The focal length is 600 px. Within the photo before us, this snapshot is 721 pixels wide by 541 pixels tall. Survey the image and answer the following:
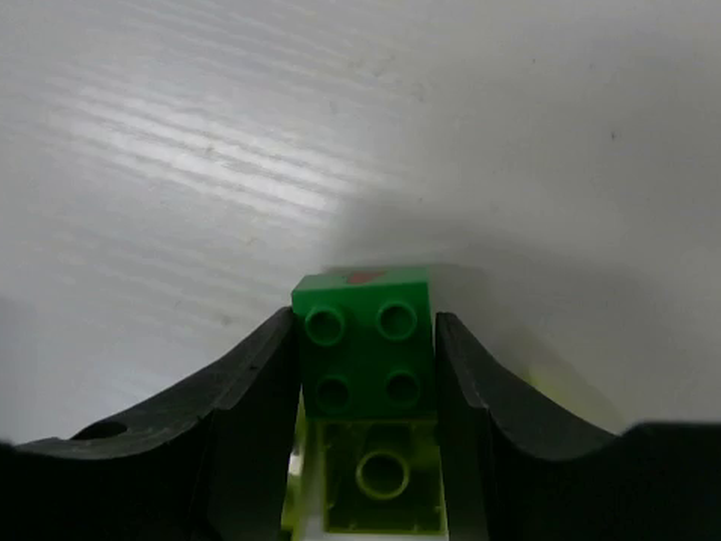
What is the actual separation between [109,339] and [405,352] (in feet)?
0.289

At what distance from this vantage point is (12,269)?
0.560 feet

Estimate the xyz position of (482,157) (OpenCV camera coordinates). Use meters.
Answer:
(0.031, -0.029, 0.149)

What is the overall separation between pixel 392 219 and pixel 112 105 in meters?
0.080

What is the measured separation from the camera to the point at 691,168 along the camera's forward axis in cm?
14.3

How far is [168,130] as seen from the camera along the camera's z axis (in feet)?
0.518

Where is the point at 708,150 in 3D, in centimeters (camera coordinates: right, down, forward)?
(8.7, -3.0, 14.2)

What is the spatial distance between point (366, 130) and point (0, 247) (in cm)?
10.8

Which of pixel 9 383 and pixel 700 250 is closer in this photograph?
pixel 700 250

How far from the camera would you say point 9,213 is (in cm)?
16.7

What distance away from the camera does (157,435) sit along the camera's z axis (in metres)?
0.072

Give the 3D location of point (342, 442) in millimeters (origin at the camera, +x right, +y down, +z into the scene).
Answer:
(-4, 41, 144)

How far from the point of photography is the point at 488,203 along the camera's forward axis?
5.94 inches

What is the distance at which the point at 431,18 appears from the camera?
5.68 inches

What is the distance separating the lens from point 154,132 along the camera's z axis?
0.519ft

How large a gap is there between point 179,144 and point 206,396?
8.9 centimetres

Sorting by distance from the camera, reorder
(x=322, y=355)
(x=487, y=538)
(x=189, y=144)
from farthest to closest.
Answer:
(x=189, y=144) > (x=322, y=355) > (x=487, y=538)

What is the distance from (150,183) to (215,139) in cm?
2.2

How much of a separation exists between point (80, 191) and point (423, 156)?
0.307 feet

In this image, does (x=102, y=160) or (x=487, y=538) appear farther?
(x=102, y=160)

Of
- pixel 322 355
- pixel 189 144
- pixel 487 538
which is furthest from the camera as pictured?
pixel 189 144

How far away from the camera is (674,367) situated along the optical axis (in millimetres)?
153

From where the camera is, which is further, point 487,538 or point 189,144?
point 189,144
